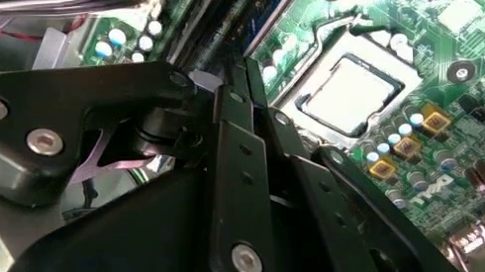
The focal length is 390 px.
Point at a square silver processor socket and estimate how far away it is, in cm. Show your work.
Position in the image: (357, 83)
Opposite edges: (315, 136), (385, 48)
Span in pixels = √((385 − 315)² + (136 − 48)²) = 112 px
Physical span ≈ 5.5 cm
Distance = focal length × physical span ÷ span in pixels = 390 × 5.5 ÷ 112 = 19.2 cm
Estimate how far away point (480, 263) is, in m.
0.23
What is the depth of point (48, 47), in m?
0.20
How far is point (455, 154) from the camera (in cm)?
20.7
